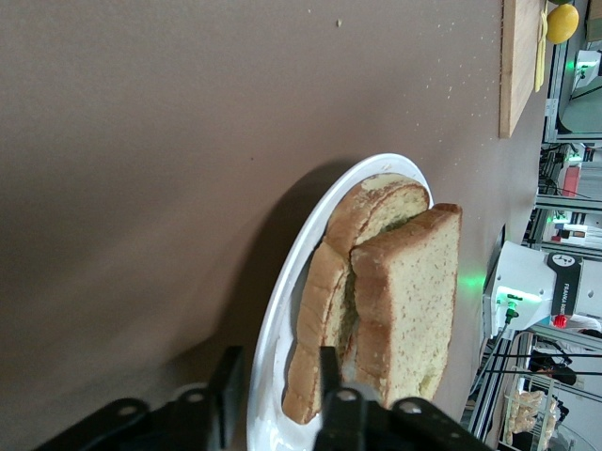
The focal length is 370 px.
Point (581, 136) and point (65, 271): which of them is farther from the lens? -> point (581, 136)
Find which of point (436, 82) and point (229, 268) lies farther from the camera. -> point (436, 82)
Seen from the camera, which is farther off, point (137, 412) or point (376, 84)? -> point (376, 84)
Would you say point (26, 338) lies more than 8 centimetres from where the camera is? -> yes
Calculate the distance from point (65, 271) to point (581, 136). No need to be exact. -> approximately 218 centimetres
